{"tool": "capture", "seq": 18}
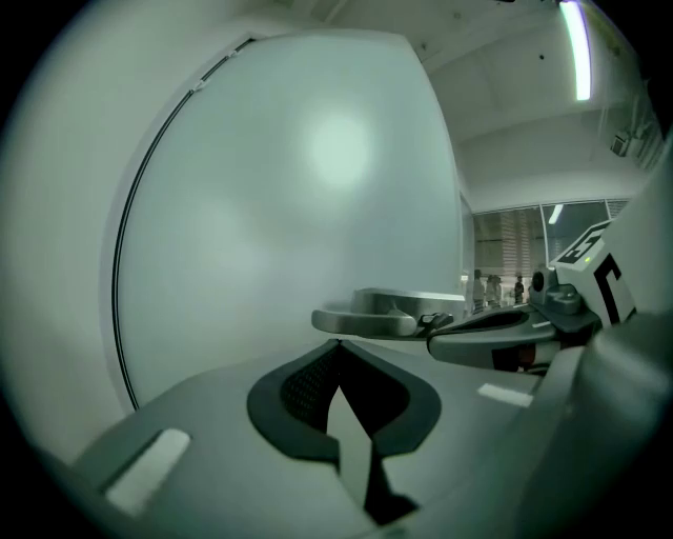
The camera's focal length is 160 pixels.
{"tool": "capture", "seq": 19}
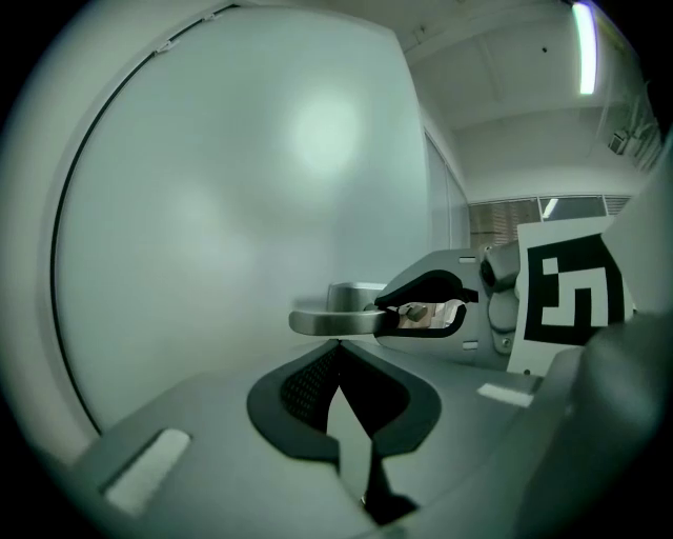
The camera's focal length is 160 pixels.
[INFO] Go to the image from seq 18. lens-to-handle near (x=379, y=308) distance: 7.8 inches.
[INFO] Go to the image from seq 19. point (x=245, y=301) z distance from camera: 14.9 inches.
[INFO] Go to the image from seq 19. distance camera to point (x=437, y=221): 43.2 inches.
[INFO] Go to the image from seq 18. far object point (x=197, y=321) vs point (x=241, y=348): Point (x=241, y=348).
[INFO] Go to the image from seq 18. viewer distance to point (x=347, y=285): 28.2 inches.
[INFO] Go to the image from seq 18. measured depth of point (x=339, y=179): 27.2 inches.
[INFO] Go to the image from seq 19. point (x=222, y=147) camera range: 12.1 inches.
